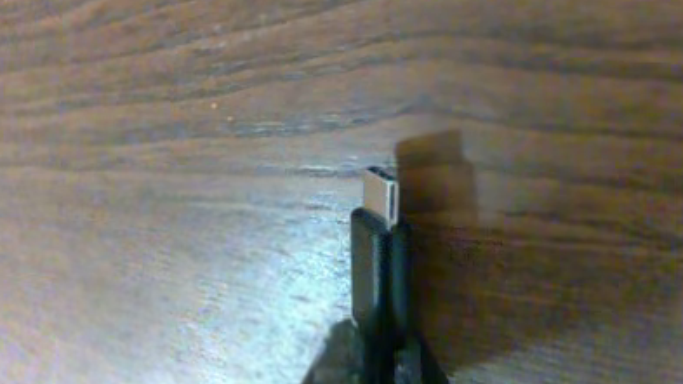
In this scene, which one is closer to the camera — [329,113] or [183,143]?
[329,113]

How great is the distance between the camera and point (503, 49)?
0.238ft

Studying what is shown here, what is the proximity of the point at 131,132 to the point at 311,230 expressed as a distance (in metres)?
0.05

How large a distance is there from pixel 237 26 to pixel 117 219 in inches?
2.73

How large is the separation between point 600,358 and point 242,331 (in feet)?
0.26

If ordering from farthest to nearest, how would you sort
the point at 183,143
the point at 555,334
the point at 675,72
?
1. the point at 183,143
2. the point at 555,334
3. the point at 675,72

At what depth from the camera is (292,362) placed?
124mm

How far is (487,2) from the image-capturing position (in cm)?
7.1

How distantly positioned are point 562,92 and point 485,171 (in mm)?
16

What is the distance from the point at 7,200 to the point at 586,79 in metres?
0.17

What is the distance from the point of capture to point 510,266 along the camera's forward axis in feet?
0.28

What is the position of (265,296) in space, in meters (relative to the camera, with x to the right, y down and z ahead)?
(-0.016, 0.021, 0.121)

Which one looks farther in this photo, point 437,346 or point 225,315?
point 225,315

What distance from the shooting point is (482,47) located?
7.4 cm

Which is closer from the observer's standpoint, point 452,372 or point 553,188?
point 553,188

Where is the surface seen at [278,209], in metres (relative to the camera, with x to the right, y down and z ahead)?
(-0.012, 0.003, 0.109)

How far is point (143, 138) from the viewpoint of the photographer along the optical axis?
0.13 m

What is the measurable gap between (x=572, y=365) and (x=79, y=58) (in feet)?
0.39

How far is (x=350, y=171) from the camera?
0.10m

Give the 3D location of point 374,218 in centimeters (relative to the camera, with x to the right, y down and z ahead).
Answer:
(0.5, 0.4, 9.1)

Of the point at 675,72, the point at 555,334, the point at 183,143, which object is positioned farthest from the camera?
the point at 183,143

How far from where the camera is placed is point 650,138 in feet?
0.21

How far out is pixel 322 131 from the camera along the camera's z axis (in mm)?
96
